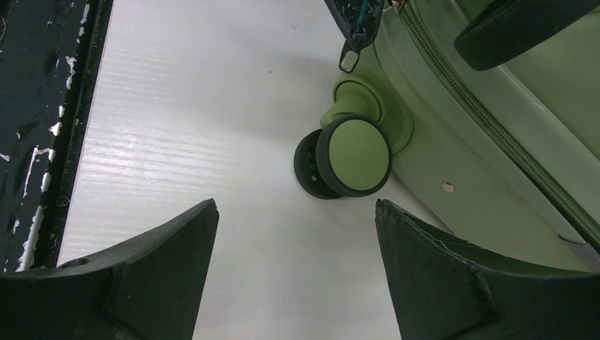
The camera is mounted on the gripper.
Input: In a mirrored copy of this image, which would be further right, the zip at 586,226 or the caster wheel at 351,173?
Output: the caster wheel
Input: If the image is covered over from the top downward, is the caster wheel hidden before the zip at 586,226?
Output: yes
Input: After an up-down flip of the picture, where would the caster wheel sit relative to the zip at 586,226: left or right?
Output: left
